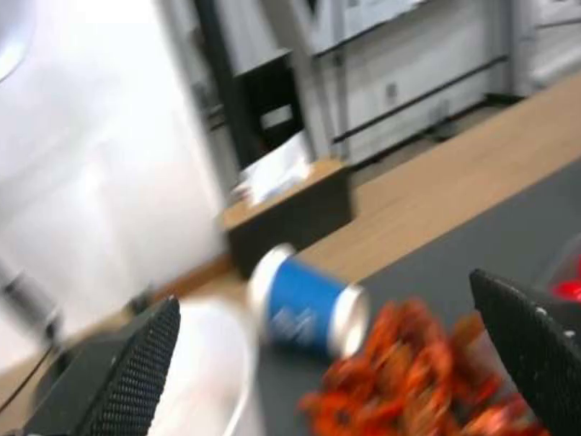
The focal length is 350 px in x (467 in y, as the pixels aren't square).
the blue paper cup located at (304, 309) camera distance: 37.5cm
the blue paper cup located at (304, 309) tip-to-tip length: 13.7cm
